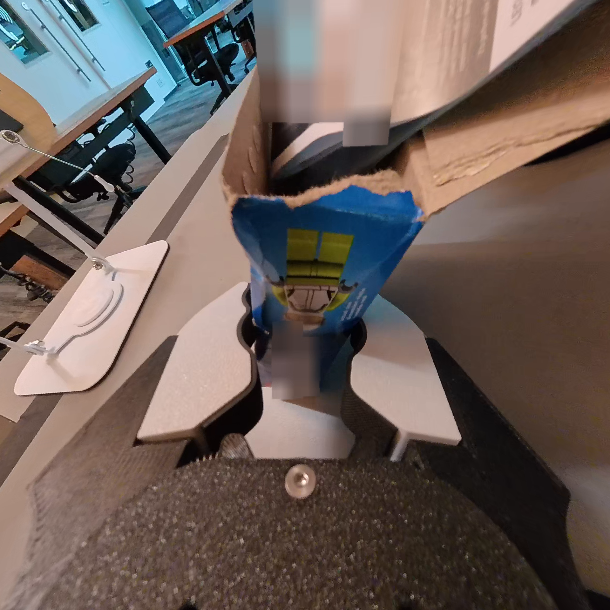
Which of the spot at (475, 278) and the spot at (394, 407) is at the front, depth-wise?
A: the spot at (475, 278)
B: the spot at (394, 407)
B
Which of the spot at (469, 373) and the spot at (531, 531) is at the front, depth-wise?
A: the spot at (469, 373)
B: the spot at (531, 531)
B
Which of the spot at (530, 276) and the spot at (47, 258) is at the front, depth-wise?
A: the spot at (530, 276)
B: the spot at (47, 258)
A
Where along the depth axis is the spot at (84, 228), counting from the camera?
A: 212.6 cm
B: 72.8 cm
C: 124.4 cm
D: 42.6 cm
C
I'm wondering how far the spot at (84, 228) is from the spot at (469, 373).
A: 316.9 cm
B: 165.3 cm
B
